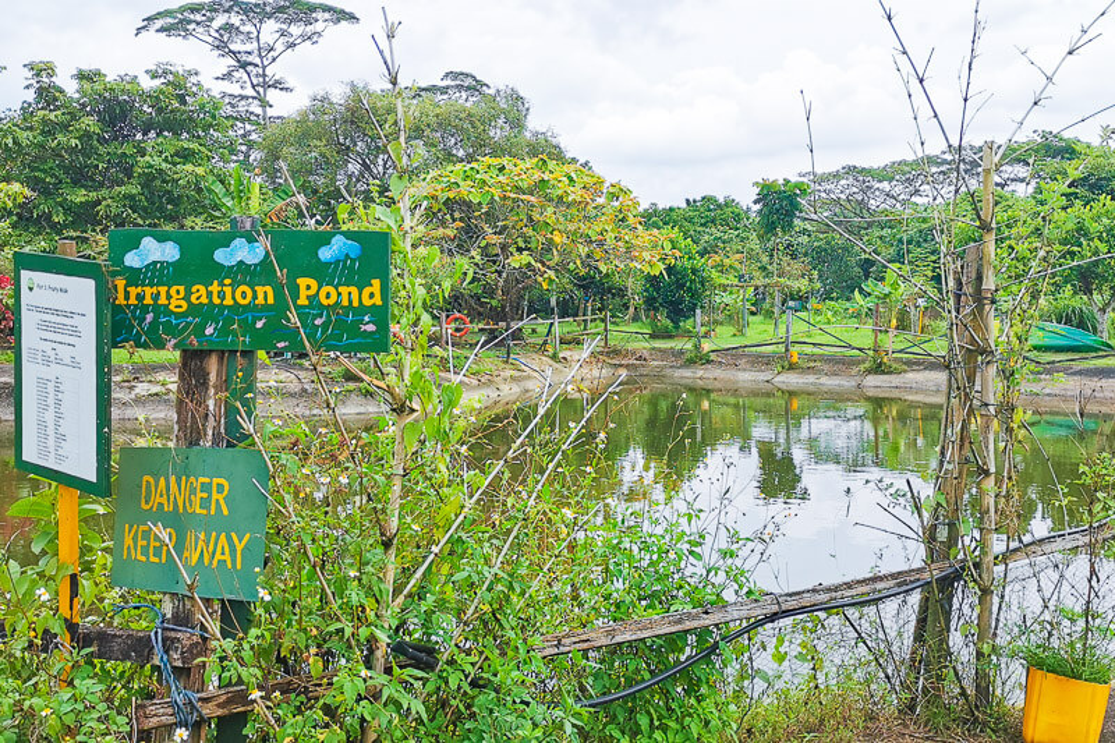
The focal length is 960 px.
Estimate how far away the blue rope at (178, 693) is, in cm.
196.3
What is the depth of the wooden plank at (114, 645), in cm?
203.9
